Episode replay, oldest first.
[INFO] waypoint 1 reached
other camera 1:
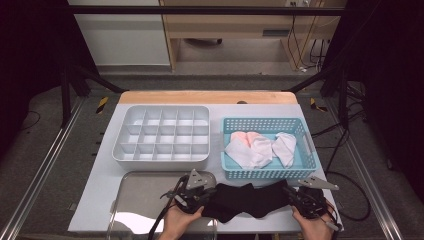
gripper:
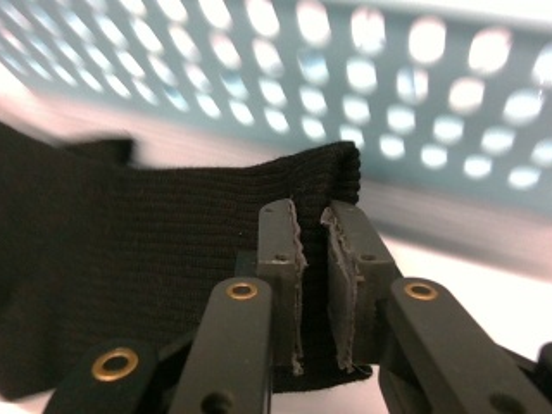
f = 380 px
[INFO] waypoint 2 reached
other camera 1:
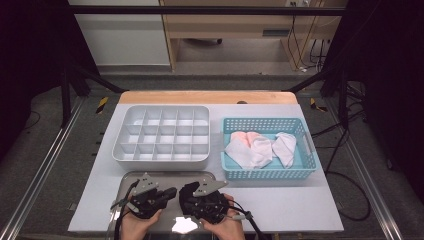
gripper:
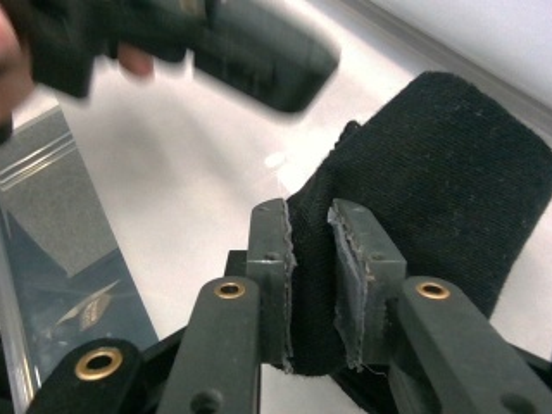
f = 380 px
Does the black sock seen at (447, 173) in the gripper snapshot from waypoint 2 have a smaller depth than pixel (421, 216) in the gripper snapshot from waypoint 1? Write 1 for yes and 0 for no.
1
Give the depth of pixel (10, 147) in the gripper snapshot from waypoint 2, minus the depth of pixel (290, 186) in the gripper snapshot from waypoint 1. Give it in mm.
101mm
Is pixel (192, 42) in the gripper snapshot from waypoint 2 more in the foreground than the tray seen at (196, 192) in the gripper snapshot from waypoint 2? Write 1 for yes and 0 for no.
1
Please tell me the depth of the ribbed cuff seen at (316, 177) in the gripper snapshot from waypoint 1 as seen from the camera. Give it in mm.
99mm
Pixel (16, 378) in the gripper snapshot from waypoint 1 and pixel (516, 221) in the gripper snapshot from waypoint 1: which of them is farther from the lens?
Pixel (516, 221) in the gripper snapshot from waypoint 1
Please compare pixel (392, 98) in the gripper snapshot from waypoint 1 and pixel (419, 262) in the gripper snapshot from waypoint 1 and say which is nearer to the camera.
Pixel (392, 98) in the gripper snapshot from waypoint 1
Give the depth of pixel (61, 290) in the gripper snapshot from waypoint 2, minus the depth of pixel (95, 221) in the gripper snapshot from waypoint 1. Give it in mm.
23mm
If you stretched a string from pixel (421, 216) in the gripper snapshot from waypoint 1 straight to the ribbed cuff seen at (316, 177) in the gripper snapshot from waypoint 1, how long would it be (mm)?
66mm
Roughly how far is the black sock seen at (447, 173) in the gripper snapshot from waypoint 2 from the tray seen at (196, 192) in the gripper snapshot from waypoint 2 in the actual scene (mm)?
116mm
